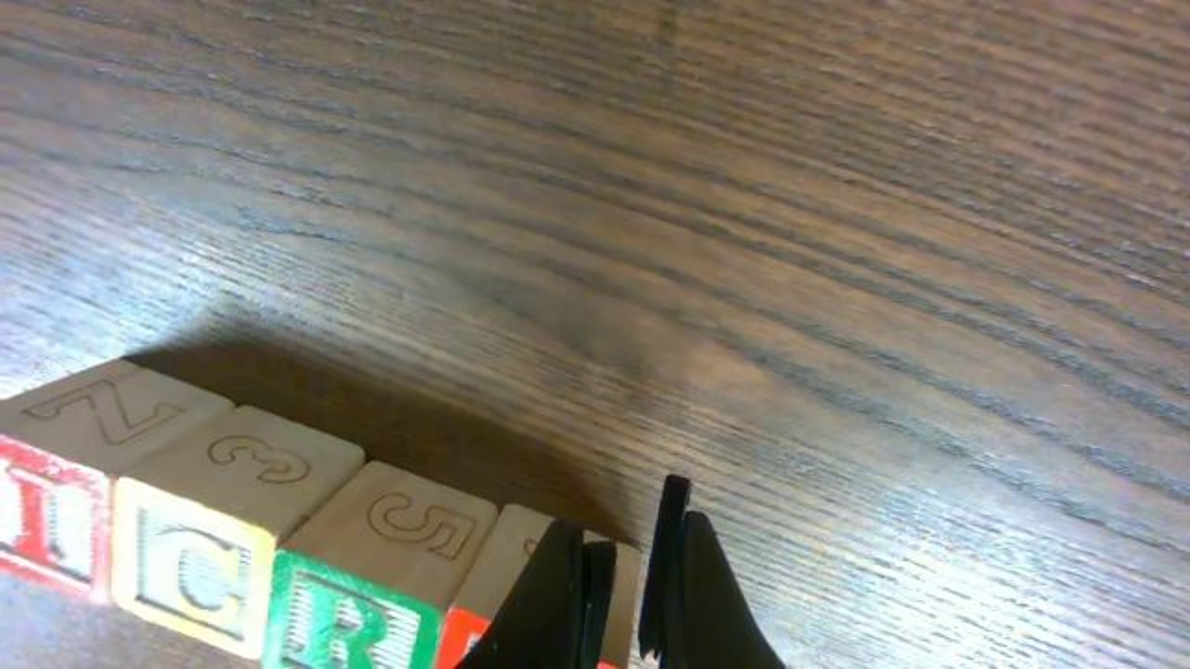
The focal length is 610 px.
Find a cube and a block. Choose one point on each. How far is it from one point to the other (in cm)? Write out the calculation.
Cube: pixel (374, 564), depth ~ 10.1 cm
Block: pixel (84, 426), depth ~ 10.7 cm
Gap across the image ~ 5.9 cm
Depth gap = 10.7 - 10.1 = 0.6 cm
Distance = sqrt(gap across the image**2 + depth gap**2) = sqrt(5.9**2 + 0.6**2) = 5.9 cm
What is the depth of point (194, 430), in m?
0.11
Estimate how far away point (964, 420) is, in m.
0.10
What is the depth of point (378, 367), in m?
0.12
